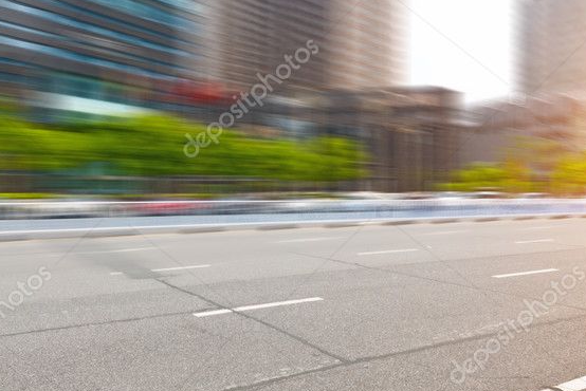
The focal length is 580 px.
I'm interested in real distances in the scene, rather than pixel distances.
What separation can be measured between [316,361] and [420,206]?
76.6ft

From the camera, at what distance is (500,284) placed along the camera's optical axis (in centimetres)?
909

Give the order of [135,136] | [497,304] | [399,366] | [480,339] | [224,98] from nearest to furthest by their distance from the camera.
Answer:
[399,366], [480,339], [497,304], [135,136], [224,98]

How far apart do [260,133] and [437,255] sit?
32663mm

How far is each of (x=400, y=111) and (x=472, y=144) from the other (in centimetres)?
1129

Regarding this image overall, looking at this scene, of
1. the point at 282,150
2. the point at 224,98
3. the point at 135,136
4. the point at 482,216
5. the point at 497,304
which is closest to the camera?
the point at 497,304

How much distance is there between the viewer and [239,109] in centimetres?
4583

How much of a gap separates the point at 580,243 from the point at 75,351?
14.7 metres

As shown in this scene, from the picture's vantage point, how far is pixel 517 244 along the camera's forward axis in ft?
51.2

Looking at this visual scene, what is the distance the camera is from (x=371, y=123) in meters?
61.9

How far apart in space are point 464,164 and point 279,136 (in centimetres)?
3138

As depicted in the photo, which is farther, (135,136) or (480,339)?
(135,136)

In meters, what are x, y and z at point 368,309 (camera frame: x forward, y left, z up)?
(6.94, -0.81, -1.27)

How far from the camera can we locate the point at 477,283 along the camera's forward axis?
9.07 m

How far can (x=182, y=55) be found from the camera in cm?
7067

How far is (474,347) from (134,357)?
297 cm

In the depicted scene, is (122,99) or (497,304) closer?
(497,304)

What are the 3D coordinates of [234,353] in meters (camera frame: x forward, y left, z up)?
(4.99, 0.51, -1.32)

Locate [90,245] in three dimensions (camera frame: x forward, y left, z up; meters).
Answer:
(13.54, 4.86, -1.21)

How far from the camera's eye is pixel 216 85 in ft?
196

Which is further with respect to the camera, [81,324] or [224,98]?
[224,98]

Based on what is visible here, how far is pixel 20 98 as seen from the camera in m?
37.0

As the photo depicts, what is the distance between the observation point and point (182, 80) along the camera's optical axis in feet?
193
